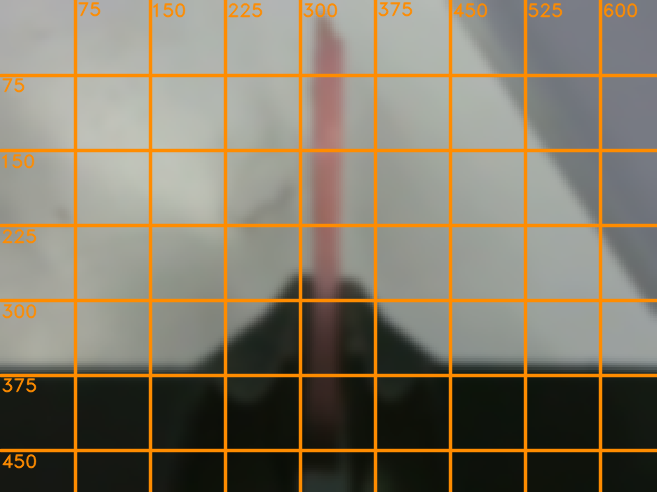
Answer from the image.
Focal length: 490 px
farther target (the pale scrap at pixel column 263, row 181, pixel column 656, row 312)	pixel column 656, row 312
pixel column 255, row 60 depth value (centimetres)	37
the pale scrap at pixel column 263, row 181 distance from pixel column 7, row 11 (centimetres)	21
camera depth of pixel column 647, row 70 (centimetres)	35
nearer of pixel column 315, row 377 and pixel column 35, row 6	pixel column 315, row 377
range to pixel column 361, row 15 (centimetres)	39
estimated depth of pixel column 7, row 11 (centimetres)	32
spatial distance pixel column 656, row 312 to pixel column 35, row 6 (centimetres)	62
